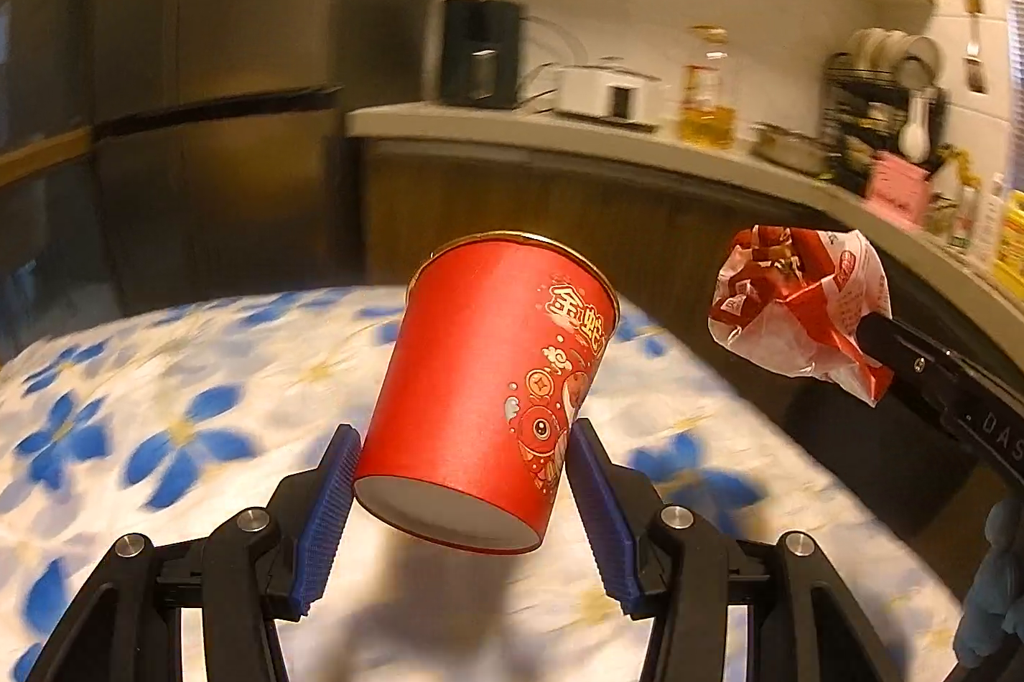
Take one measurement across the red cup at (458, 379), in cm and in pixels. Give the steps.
Actual size ≈ 5.1 cm
Edges: (392, 356), (573, 419)
Size in the image = √((573 − 392)² + (419 − 356)²) = 192 px
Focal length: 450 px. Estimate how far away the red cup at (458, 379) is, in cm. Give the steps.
Distance from the camera = focal length × actual size / size in the image = 450 × 5.1 / 192 = 12.0 cm
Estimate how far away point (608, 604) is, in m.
0.17
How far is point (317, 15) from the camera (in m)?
0.58
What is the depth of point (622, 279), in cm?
86.2
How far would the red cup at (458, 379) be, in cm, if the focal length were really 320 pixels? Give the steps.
Distance from the camera = focal length × actual size / size in the image = 320 × 5.1 / 192 = 8.5 cm
